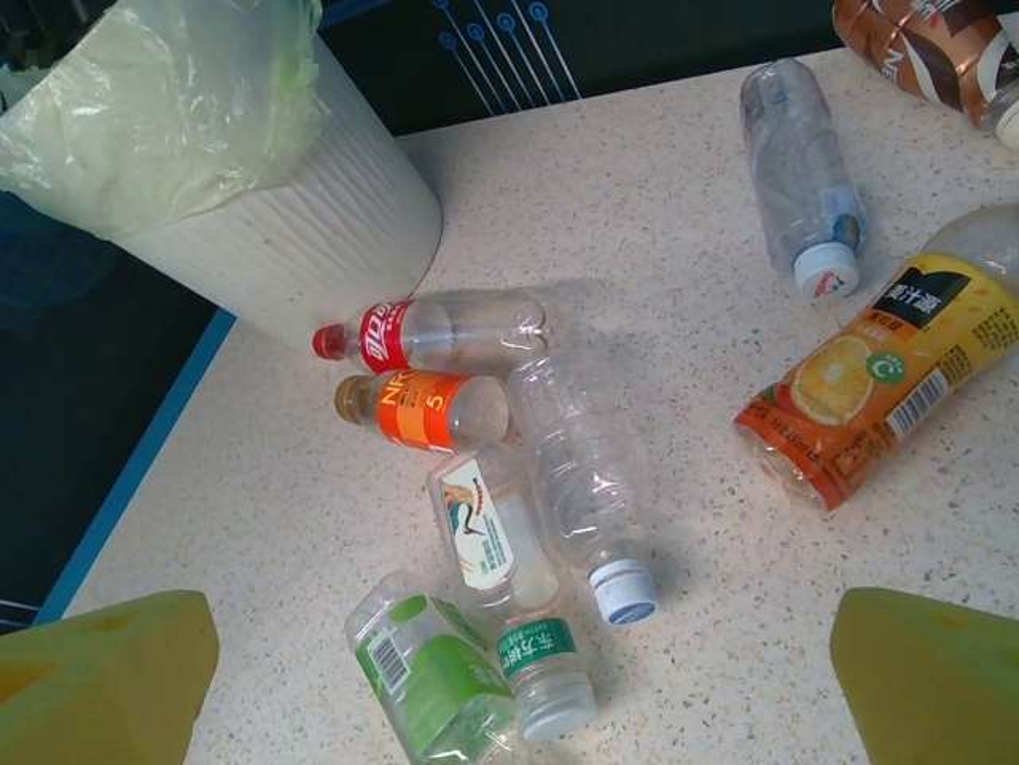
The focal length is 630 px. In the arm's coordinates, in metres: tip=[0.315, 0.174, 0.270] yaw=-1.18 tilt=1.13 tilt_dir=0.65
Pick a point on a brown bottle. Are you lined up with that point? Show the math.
Brown bottle: pixel (946, 51)
Spot straight below the gripper: (795, 750)
Error right in the picture ≈ 0.180 m
Error up in the picture ≈ 0.345 m
Picture right, in the arm's axes = (cos(yaw), sin(yaw)) = (cos(-1.18), sin(-1.18)) = (0.381, -0.925)
Picture up, in the arm's axes = (-sin(yaw), cos(yaw)) = (0.925, 0.381)
Move = error right * picture right + error up * picture up = 0.180 * (0.381, -0.925) + 0.345 * (0.925, 0.381) = (0.388, -0.035) m
New position = tip + move = (0.315, 0.174) + (0.388, -0.035) = (0.703, 0.139) m
Length of the move = sqrt(0.388^2 + (-0.035)^2) = 0.390 m
Lined up (within 0.02 m)? 0.390 >= 0.02, so no
